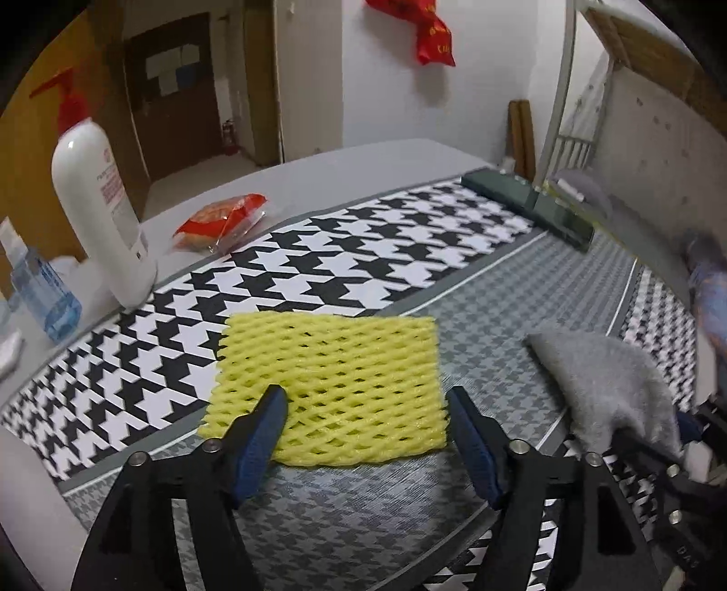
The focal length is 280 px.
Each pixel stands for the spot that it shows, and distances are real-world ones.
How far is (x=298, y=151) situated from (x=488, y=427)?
1.803 meters

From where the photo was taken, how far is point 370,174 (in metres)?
0.291

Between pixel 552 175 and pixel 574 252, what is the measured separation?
1.252m

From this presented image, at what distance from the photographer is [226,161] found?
2.491 meters

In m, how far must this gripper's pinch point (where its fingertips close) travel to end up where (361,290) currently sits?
0.066

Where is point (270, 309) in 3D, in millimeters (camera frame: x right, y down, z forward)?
(-57, -4, 162)

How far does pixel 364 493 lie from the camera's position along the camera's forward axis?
0.100 m

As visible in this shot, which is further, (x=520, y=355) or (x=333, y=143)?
(x=333, y=143)

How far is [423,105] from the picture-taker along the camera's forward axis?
110.3 cm

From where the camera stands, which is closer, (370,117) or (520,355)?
(520,355)

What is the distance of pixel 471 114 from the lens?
1.289 m

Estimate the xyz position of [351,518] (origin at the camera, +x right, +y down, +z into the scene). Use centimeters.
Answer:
(-0.6, 8.2, 9.3)

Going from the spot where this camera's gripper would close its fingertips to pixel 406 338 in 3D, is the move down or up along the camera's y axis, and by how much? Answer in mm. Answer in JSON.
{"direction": "up", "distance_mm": 24}

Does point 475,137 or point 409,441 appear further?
point 475,137

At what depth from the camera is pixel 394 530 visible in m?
0.089

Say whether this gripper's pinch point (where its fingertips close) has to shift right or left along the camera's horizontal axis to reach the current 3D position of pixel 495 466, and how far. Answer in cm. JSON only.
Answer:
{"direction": "right", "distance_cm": 3.5}

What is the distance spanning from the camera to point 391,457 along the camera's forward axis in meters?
0.107

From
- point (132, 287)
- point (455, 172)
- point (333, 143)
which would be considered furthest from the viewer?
point (333, 143)

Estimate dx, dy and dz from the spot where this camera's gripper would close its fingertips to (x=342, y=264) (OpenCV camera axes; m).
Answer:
(-0.015, -0.070, 0.057)

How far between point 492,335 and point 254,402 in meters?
0.133

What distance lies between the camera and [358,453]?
4.12 inches

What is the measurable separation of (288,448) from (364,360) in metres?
0.051

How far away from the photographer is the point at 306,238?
0.207m

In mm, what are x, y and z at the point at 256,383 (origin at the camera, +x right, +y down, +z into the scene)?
(-50, 31, 119)

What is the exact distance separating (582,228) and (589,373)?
0.209 m

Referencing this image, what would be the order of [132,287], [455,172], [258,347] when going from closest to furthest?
[258,347] → [132,287] → [455,172]

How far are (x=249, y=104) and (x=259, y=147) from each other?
45.2 centimetres
